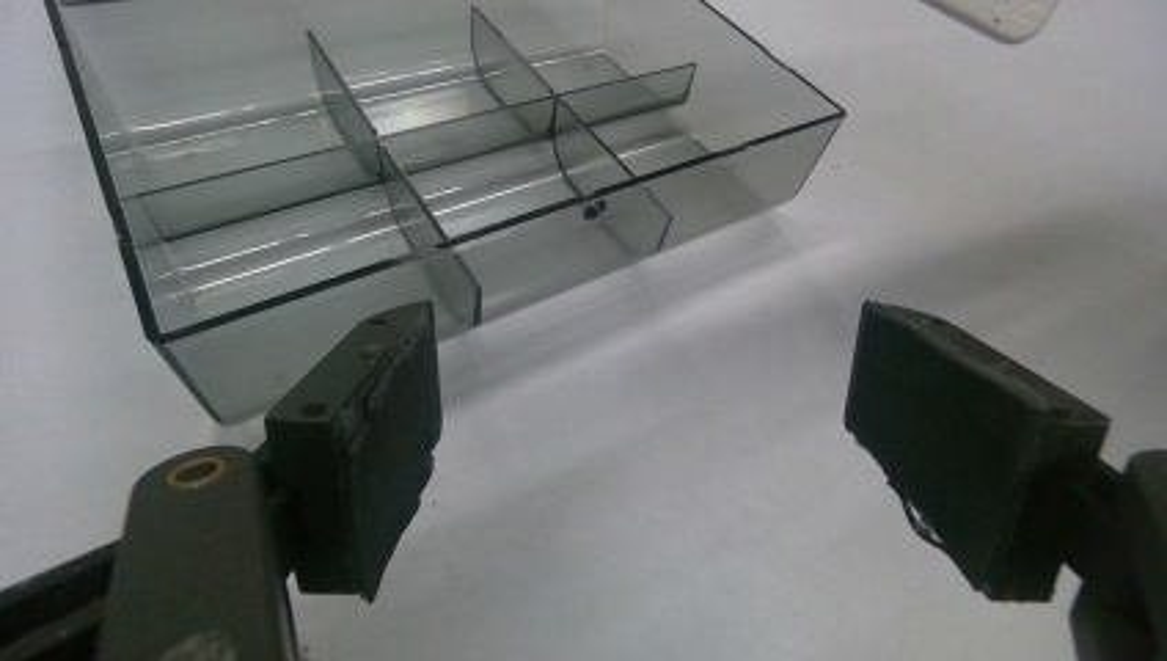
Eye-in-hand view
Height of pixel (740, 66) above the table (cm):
4
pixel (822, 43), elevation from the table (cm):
0
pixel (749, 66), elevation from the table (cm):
4
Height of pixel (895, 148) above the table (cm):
0
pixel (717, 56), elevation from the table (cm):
3
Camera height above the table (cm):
14
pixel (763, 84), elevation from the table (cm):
4
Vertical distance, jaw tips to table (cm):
5
